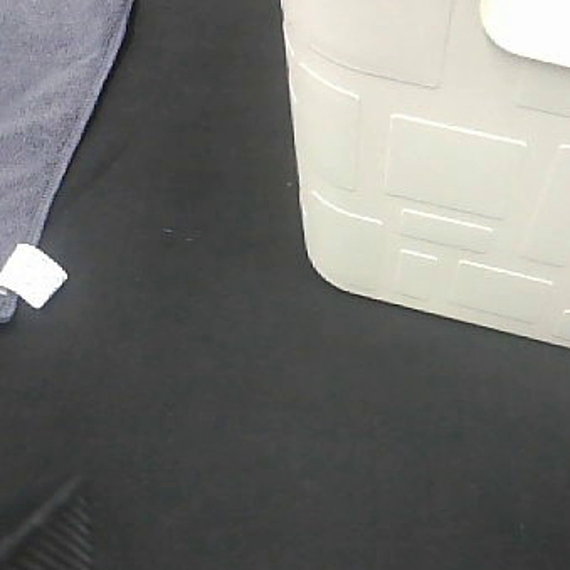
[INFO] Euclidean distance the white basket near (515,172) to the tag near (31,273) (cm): 22.7
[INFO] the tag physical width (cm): 2.7
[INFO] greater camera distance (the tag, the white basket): tag
